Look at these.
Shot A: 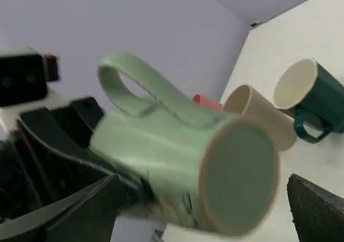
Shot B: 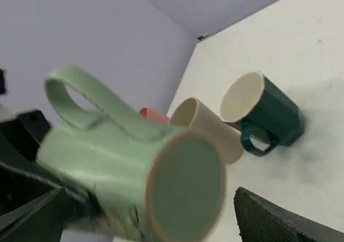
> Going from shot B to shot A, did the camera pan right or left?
left
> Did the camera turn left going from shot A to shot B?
no
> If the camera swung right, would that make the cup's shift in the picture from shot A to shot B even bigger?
yes
